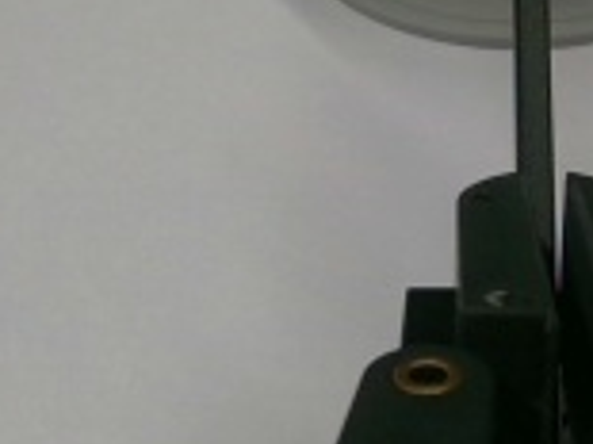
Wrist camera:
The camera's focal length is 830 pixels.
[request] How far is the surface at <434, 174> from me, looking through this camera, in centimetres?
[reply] roughly 19.9 cm
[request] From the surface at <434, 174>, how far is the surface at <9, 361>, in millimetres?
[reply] roughly 103 mm
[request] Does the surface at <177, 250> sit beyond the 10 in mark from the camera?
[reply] no
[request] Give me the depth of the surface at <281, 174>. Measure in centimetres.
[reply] roughly 21.0 cm
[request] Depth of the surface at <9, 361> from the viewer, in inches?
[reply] roughly 7.9 in
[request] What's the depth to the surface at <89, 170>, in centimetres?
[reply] roughly 22.4 cm
